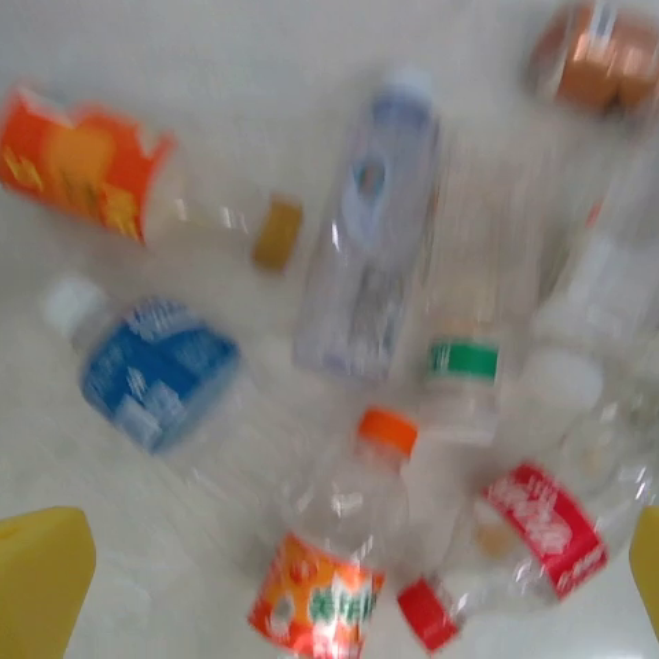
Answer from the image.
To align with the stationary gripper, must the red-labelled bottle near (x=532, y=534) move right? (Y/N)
N
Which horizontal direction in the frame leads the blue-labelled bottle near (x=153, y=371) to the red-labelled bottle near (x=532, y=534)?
Right
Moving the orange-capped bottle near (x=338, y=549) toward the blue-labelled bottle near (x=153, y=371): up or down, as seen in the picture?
Up
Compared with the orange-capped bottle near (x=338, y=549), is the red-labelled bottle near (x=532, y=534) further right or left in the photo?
Right
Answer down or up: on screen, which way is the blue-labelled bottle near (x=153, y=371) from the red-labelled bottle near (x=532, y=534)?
Up
